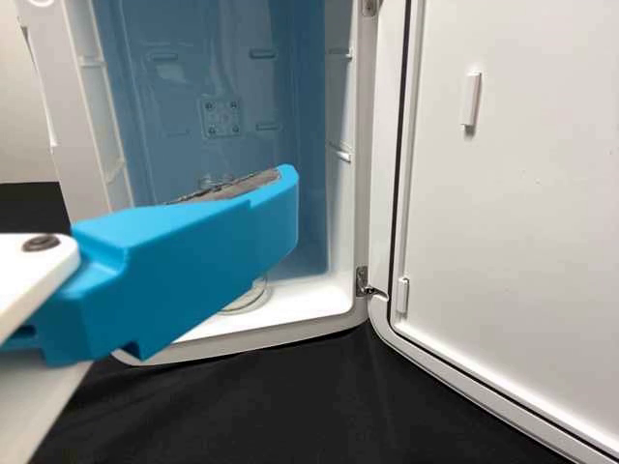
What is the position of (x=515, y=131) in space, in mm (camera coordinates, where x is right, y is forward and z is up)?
(133, 269, 64)

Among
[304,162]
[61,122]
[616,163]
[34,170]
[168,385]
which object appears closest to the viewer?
[616,163]

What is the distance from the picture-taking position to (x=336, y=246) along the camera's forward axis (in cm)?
45.8

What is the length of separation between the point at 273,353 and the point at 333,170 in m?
0.19

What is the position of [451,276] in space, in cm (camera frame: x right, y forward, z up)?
(11.6, 33.8, -3.5)

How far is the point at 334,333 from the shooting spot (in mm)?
438

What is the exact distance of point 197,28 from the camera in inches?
18.95

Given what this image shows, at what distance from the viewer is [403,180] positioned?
0.35 metres

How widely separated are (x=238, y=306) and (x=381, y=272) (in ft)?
0.52

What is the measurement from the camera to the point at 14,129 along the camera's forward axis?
102.7 centimetres

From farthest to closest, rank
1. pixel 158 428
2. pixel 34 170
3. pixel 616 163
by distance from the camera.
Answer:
pixel 34 170 → pixel 158 428 → pixel 616 163

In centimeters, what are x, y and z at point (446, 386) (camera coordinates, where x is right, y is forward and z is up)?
(12.1, 36.6, -13.2)

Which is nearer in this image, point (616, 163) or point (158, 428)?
point (616, 163)

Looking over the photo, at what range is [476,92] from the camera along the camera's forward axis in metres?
0.28

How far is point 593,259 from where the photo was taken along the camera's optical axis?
0.25 meters

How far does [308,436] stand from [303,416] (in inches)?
0.79

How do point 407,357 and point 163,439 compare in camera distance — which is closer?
point 163,439

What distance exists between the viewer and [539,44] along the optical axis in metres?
0.25

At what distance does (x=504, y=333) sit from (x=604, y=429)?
0.260 feet

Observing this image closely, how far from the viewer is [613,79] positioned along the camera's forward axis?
22.2 cm

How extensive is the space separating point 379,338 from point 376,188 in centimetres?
15.7

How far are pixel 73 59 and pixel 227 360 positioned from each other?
11.27 inches

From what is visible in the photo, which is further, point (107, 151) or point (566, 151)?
point (107, 151)
